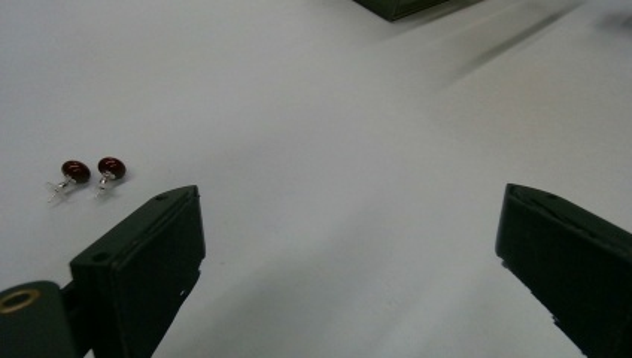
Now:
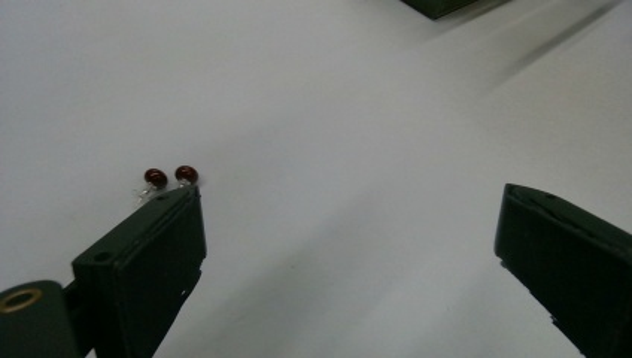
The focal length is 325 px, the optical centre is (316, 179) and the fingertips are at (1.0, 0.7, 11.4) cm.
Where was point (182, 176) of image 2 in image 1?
[106, 169]
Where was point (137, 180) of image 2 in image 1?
[57, 173]
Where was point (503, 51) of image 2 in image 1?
[457, 52]
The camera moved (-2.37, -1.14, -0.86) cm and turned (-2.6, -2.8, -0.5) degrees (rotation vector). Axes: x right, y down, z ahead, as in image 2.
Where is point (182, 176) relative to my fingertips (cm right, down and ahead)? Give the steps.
Same point in image 1: (106, 169)
Lens distortion: small
Corrected for the turn = (106, 169) rotated by (2.6, 2.8, 0.5) degrees = (128, 153)
Shift in x = 128 - 182 = -54 px
Pixels from centre = 128 - 316 = -188 px
Depth = (focal length · move right - pixels from centre · move ahead) / shift = (325 · (-2.37) - (-188) · (-0.86)) / (-54) = (-770.25 - 161.68) / (-54) = -931.93 / (-54) = 17.3 cm
Right of the camera = (x - centre x) · depth / focal length = (182 - 316) · 17.3 / 325 = -7.1 cm
Down from the camera = (y - centre y) · depth / focal length = (176 - 179) · 17.3 / 325 = -0.2 cm
From the fingertips = (right, down, depth) - fingertips = (-7.1, -0.2, 17.3) - (1.0, 0.7, 11.4) = (-8.1, -0.9, 5.9) cm
Between the fingers? no
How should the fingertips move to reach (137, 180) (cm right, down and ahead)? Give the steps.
Same point in image 1: (57, 173)
Lens distortion: small
Corrected for the turn = (57, 173) rotated by (2.6, 2.8, 0.5) degrees = (82, 157)
Shift in x = 82 - 137 = -55 px
Pixels from centre = 82 - 316 = -234 px
Depth = (focal length · move right - pixels from centre · move ahead) / shift = (325 · (-2.37) - (-234) · (-0.86)) / (-55) = (-770.25 - 201.24) / (-55) = -971.49 / (-55) = 17.7 cm
Right of the camera = (x - centre x) · depth / focal length = (137 - 316) · 17.7 / 325 = -9.7 cm
Down from the camera = (y - centre y) · depth / focal length = (180 - 179) · 17.7 / 325 = 0.1 cm
From the fingertips = (right, down, depth) - fingertips = (-9.7, 0.1, 17.7) - (1.0, 0.7, 11.4) = (-10.7, -0.6, 6.3) cm
Between the fingers? no
